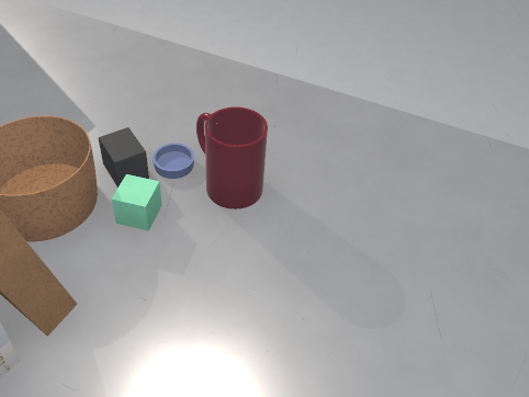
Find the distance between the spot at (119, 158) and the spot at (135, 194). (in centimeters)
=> 6.1 cm.
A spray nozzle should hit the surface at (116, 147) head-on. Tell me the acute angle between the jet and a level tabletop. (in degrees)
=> 90 degrees.
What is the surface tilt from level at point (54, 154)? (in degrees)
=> 85 degrees.
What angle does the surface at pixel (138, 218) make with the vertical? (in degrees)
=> 0 degrees.
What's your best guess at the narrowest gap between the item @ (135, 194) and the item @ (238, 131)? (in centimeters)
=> 5.9 cm.
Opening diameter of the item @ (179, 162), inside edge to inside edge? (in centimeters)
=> 4.7 cm.
